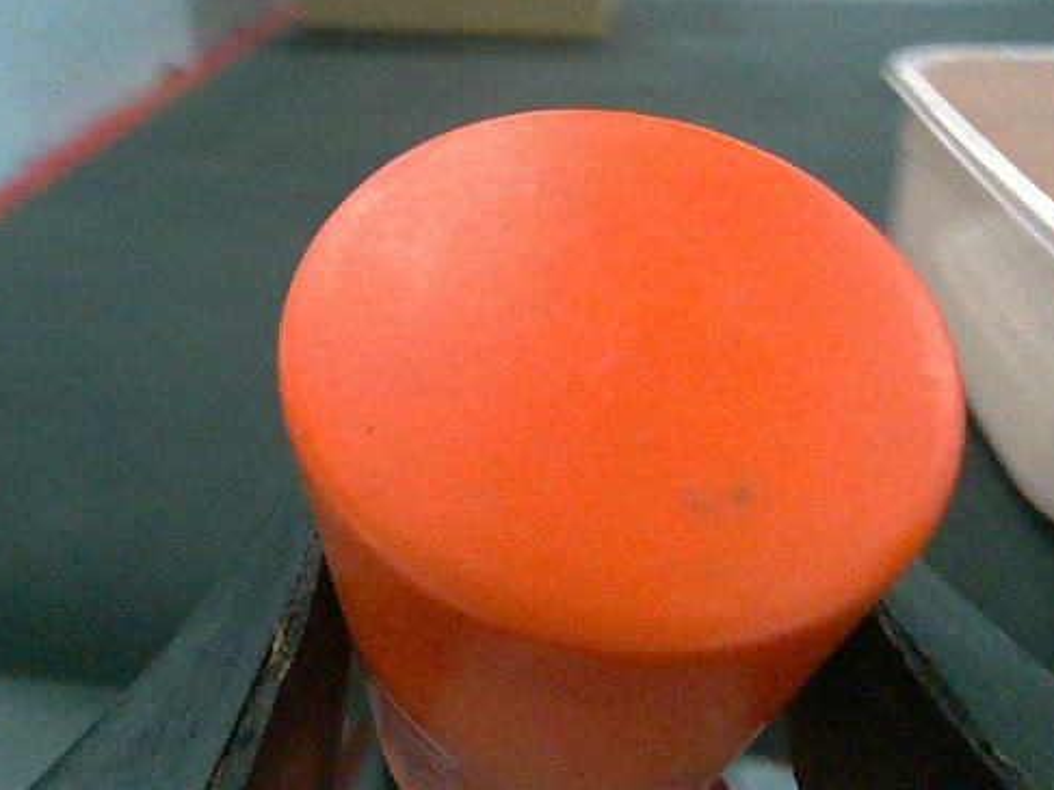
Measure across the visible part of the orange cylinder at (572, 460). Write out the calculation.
Real size ≈ 4.8 cm
Edges: (322, 536), (948, 347)
Size in pixels = √((948 − 322)² + (536 − 347)²) = 654 px
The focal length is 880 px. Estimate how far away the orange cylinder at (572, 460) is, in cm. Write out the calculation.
Distance from the camera = focal length × real size / size in pixels = 880 × 4.8 / 654 = 6.5 cm
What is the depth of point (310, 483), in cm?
6.1
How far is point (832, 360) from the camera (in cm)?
6.2
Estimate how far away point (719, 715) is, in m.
0.064
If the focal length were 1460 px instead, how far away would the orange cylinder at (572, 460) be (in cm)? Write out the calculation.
Distance from the camera = focal length × real size / size in pixels = 1460 × 4.8 / 654 = 10.7 cm
